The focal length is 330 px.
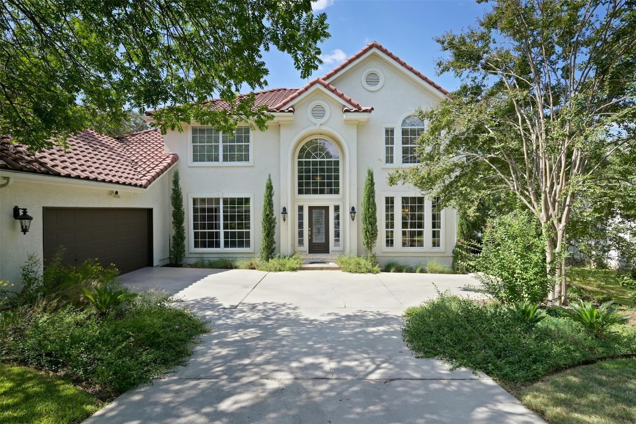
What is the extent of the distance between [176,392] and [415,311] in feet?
15.7

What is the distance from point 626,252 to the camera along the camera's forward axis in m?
7.46

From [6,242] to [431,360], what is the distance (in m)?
8.69

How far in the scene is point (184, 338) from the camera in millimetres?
5297

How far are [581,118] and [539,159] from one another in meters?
1.54

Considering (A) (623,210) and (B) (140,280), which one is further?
(B) (140,280)

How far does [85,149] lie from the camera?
1084 cm

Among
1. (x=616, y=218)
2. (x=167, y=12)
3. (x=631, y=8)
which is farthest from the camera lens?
(x=616, y=218)

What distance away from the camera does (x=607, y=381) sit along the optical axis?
160 inches

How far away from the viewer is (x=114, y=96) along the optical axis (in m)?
6.28

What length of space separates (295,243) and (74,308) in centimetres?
911

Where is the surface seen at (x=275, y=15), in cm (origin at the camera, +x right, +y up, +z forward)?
(-66, 302, 502)

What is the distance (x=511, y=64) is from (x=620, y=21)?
211cm

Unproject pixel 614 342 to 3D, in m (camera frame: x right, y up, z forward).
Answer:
(4.65, -2.04, 5.10)

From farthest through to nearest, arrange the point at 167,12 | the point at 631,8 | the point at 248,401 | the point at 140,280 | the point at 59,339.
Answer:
1. the point at 140,280
2. the point at 631,8
3. the point at 167,12
4. the point at 59,339
5. the point at 248,401

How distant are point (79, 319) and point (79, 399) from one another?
1.91 metres

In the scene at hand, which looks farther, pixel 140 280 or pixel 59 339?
pixel 140 280

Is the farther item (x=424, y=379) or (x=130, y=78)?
(x=130, y=78)

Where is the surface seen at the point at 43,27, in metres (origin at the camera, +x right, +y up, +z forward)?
(-4.89, 3.27, 5.79)

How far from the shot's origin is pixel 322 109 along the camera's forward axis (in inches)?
536

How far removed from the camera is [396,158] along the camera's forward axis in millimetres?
13953

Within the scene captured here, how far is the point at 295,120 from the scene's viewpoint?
539 inches

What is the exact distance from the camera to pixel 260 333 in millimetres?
5914
